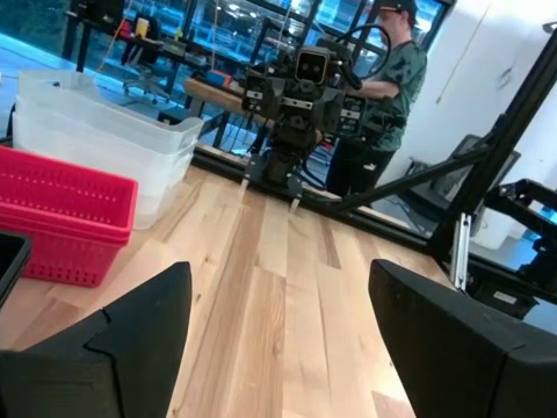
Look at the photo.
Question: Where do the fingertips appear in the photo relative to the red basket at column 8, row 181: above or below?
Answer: below

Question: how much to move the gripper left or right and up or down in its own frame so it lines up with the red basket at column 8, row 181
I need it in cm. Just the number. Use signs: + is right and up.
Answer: -25.1, -4.3

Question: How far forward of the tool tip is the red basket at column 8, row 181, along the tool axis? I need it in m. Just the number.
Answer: 0.267

